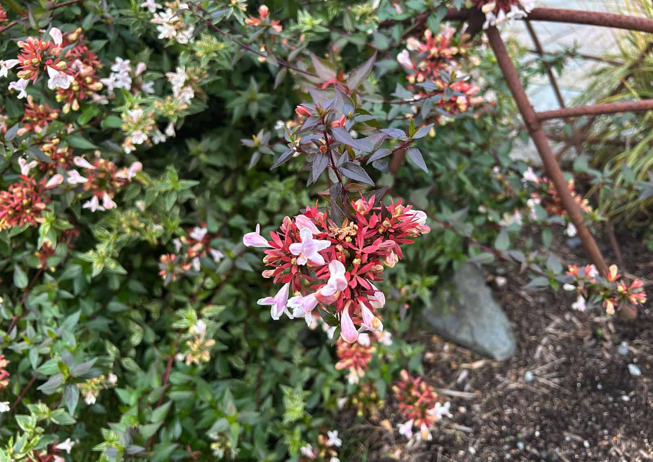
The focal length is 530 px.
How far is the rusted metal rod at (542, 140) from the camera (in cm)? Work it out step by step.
Endpoints: (489, 27), (603, 274)
Actual size ≈ 26.6 cm
Size in the image = √((603 − 489)² + (274 − 27)²) = 272 px
Depth = focal length × actual size / size in the image = 530 × 26.6 / 272 = 51.8 cm
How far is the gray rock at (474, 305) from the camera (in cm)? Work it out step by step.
Endpoints: (458, 266), (509, 358)
Actual size ≈ 12.9 cm
Size in the image = √((509 − 458)² + (358 − 266)²) = 105 px
Depth = focal length × actual size / size in the image = 530 × 12.9 / 105 = 65.1 cm
